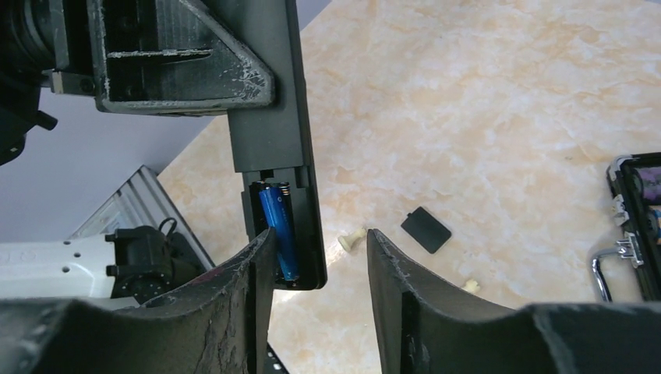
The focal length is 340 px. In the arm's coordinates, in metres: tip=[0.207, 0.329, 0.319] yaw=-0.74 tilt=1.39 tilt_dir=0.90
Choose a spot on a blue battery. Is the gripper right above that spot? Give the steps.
Blue battery: pixel (271, 198)
Going straight down, the gripper lands at: (321, 235)
Offset right in the image ≈ -0.017 m
Offset up in the image ≈ 0.013 m
Image right, in the arm's axes = (cos(yaw), sin(yaw)) = (cos(-0.74), sin(-0.74)) = (0.738, -0.674)
Image up, in the arm's axes = (-sin(yaw), cos(yaw)) = (0.674, 0.738)
Move = offset right × image right + offset up × image up = -0.017 × (0.738, -0.674) + 0.013 × (0.674, 0.738) = (-0.004, 0.021) m
Target = tip + move = (0.207, 0.329) + (-0.004, 0.021) = (0.203, 0.350) m
Length of the move = √((-0.004)² + 0.021²) = 0.021 m
Lined up (within 0.02 m)? 0.021 ≥ 0.02, so no
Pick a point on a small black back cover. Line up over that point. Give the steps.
Small black back cover: pixel (421, 225)
Going straight down, the gripper lands at: (321, 235)
Offset right in the image ≈ 0.024 m
Offset up in the image ≈ 0.119 m
Image right, in the arm's axes = (cos(yaw), sin(yaw)) = (cos(-0.74), sin(-0.74)) = (0.738, -0.674)
Image up, in the arm's axes = (-sin(yaw), cos(yaw)) = (0.674, 0.738)
Move = offset right × image right + offset up × image up = 0.024 × (0.738, -0.674) + 0.119 × (0.674, 0.738) = (0.098, 0.072) m
Target = tip + move = (0.207, 0.329) + (0.098, 0.072) = (0.305, 0.401) m
Length of the move = √(0.098² + 0.072²) = 0.122 m
Lined up to begin with (within 0.02 m)? 0.122 ≥ 0.02, so no
